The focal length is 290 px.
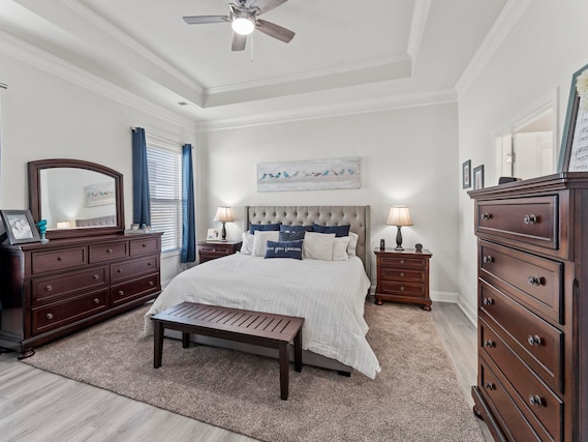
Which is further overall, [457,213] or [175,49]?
[457,213]

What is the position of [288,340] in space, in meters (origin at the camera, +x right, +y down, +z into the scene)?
(-0.04, 0.80, 1.93)

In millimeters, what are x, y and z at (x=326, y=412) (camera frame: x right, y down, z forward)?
(204, 1227, 1850)

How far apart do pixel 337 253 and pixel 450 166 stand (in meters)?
2.01

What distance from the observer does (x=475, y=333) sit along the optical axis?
3.06m

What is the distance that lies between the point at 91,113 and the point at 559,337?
4.56 meters

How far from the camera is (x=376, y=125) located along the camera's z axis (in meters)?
4.35

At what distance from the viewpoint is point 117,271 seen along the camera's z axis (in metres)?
3.35

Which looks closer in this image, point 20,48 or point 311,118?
point 20,48

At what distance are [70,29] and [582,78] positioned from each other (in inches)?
142

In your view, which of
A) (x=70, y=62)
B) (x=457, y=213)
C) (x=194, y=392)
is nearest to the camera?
(x=194, y=392)

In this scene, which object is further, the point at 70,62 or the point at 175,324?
the point at 70,62

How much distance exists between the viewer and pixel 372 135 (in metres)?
4.38

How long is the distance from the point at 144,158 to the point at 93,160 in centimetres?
69

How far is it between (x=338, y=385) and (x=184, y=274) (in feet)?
5.71

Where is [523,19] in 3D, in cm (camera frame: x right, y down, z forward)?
(175, -154, 225)

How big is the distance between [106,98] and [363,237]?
156 inches

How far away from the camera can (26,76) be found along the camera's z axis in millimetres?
2804

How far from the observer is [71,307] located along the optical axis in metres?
2.84

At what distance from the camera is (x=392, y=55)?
3525 millimetres

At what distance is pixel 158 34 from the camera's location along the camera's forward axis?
300 cm

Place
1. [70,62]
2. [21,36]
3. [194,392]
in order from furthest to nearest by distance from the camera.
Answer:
[70,62] > [21,36] > [194,392]

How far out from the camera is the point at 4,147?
104 inches
